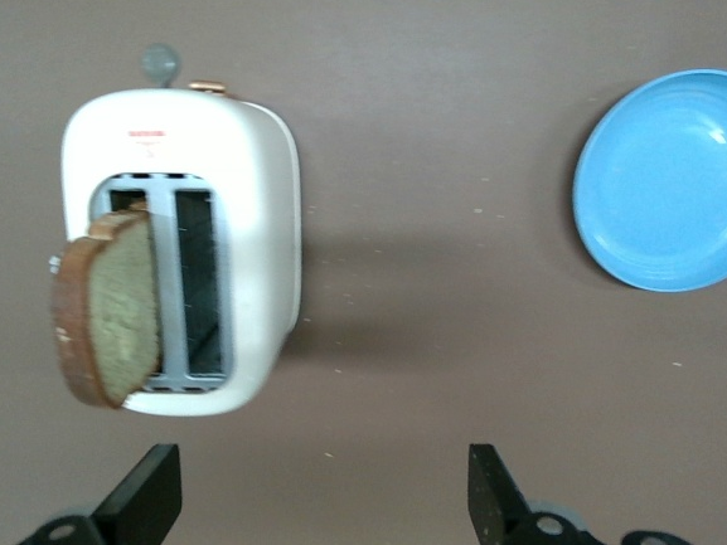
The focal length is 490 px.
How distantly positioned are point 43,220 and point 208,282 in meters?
0.251

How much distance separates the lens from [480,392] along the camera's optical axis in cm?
51.5

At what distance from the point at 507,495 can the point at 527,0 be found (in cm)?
43.8

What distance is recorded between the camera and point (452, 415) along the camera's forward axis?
52.2cm

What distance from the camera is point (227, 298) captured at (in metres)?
0.323

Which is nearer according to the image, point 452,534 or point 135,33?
point 135,33

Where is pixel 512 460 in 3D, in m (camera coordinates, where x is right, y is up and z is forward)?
(0.163, -0.206, 0.535)

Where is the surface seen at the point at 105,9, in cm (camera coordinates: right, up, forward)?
(-22.8, 23.3, 42.3)

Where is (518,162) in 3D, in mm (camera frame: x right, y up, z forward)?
(145, 103, 458)

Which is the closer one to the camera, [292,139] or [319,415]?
[292,139]

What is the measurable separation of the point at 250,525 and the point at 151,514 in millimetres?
488

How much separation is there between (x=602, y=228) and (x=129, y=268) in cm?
40.9

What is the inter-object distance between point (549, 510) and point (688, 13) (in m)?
0.517

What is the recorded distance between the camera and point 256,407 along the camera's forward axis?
519mm

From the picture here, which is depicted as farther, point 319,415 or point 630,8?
point 319,415

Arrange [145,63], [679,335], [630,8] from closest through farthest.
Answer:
1. [145,63]
2. [630,8]
3. [679,335]

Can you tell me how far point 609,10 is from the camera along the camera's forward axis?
0.427 metres

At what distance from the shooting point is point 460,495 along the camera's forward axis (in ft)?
1.791

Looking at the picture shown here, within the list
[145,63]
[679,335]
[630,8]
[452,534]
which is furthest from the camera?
[452,534]

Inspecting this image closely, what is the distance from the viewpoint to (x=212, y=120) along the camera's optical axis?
29.3 centimetres

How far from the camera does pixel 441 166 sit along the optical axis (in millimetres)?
459

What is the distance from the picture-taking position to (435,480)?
0.541 meters

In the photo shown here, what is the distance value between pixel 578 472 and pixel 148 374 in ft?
1.529
